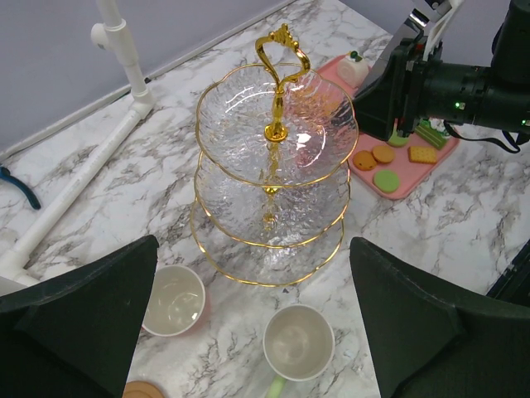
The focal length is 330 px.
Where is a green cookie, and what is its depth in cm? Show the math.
Pixel: (385, 178)
Edges: (373, 181), (399, 181)
Size in the image = 399 - 373 = 26 px
Actual size ~ 4.7 cm
Depth = focal length * actual size / size in the image = 330 * 4.7 / 26 = 59.7 cm
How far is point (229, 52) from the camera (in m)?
0.711
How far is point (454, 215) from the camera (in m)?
0.548
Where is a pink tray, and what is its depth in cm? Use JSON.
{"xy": [411, 173], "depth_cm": 57.9}
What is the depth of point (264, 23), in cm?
75.7
